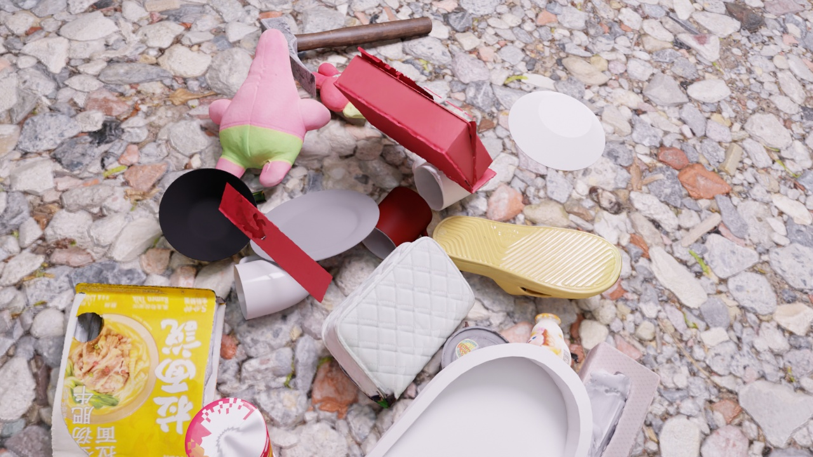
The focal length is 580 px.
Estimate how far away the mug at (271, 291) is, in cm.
77.0
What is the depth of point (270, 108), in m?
0.81
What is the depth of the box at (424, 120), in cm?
85.2
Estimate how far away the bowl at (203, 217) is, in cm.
79.1
